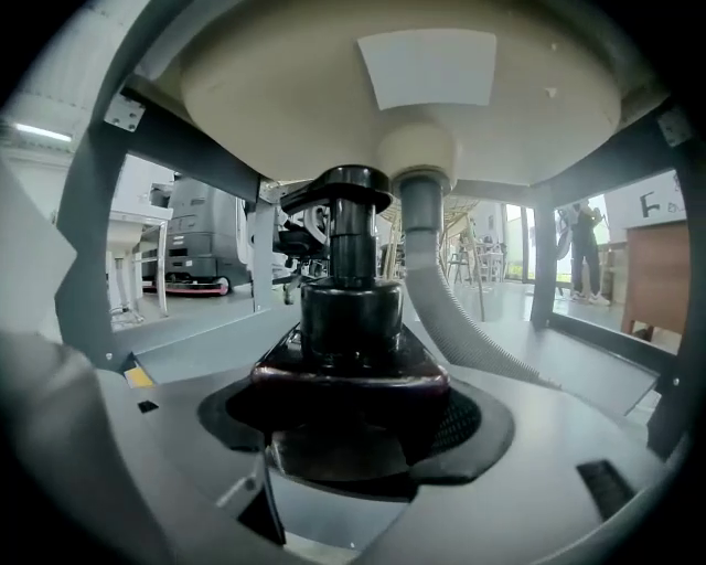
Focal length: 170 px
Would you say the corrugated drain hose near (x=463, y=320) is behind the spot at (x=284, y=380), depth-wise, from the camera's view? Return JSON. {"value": true}
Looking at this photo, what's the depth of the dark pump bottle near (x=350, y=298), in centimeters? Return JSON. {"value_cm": 6.7}
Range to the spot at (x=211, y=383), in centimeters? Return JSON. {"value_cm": 5.6}
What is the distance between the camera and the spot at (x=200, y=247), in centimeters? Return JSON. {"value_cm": 91.7}
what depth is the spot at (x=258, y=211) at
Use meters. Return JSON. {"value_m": 0.328}
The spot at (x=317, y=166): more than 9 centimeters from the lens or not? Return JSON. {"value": true}
